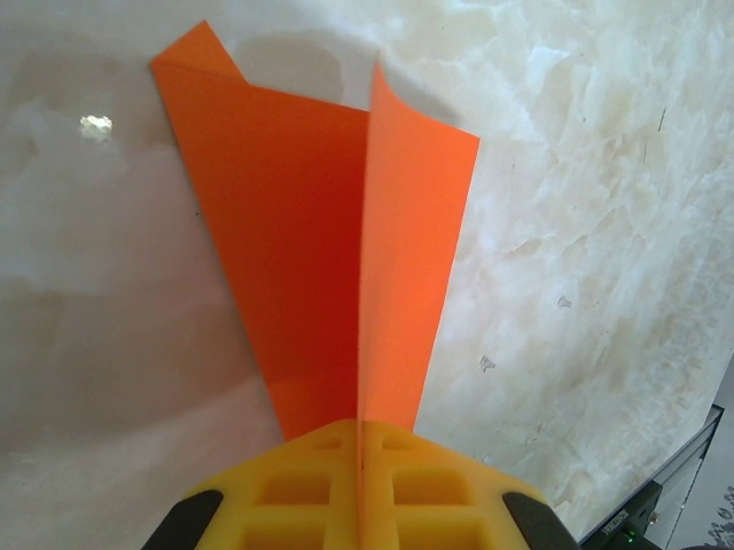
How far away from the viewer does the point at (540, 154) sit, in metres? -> The point at (540, 154) is at a depth of 0.155 m.
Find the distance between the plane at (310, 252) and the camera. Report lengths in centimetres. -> From where the picture was taken, the plane at (310, 252) is about 10.6 cm away.
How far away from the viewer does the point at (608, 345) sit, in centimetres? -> From the viewpoint of this photo, the point at (608, 345) is 25.3 cm away.
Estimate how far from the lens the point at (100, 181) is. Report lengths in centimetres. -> Measured from the camera, the point at (100, 181) is 7.8 cm away.
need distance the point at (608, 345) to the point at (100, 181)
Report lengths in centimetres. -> The segment joining the point at (608, 345) and the point at (100, 181) has a length of 26.1 cm.
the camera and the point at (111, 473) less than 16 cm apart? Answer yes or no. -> Yes.
